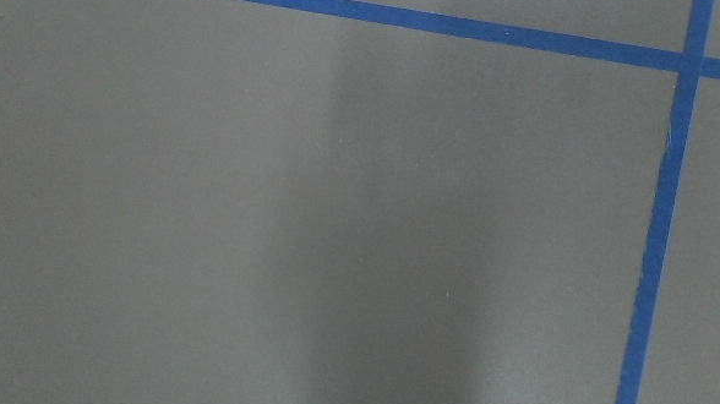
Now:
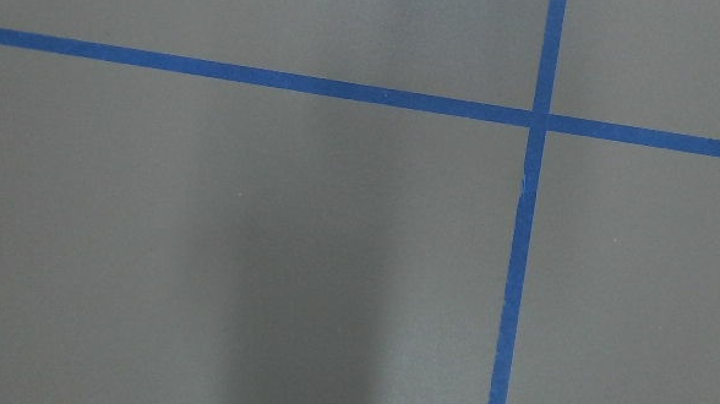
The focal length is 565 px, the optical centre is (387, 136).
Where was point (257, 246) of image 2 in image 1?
[360, 200]
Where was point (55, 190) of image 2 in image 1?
[147, 133]
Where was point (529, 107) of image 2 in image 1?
[679, 48]
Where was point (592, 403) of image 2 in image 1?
out of view
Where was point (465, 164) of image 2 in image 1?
[600, 114]
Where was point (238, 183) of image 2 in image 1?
[339, 129]
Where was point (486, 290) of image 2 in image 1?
[620, 259]
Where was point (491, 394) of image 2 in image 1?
[622, 377]
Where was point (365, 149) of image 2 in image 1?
[482, 95]
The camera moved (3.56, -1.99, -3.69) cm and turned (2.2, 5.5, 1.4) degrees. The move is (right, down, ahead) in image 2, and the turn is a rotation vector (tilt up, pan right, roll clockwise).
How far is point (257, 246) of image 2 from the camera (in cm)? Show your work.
In image 1: (360, 200)
Lens distortion: small
Without the rotation = (360, 200) rotated by (-2.2, -5.5, -1.4) degrees = (307, 224)
Disparity in x = 307 - 257 = 50 px
Pixels from centre = 307 - 387 = -80 px
Depth = (focal length * move right - pixels from centre * move ahead) / disparity = (565 * 3.56 - (-80) * (-3.69)) / 50 = (2011.4 - 295.2) / 50 = 1716.2 / 50 = 34.3 cm
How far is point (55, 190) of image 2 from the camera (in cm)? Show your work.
In image 1: (147, 133)
Lens distortion: small
Without the rotation = (147, 133) rotated by (-2.2, -5.5, -1.4) degrees = (80, 162)
Disparity in y = 162 - 190 = -28 px
Pixels from centre = 162 - 136 = 26 px
Depth = (focal length * move down - pixels from centre * move ahead) / disparity = (565 * (-1.99) - 26 * (-3.69)) / (-28) = (-1124.35 - (-95.94)) / (-28) = -1028.41 / (-28) = 36.7 cm
